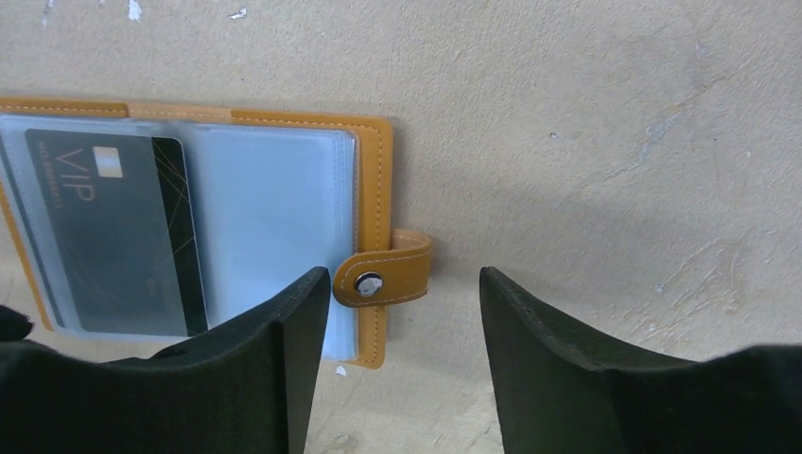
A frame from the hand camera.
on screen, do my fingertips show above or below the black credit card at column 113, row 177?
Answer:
The fingertips appear below the black credit card at column 113, row 177 in the 2D image.
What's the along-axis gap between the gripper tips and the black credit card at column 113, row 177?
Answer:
Looks like 26 millimetres.
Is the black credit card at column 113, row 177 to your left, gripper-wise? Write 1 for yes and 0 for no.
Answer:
1
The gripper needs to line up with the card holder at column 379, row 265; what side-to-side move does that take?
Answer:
My estimate is 8 millimetres left.
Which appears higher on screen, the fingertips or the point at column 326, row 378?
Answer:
In the image, the fingertips appear higher than the point at column 326, row 378.
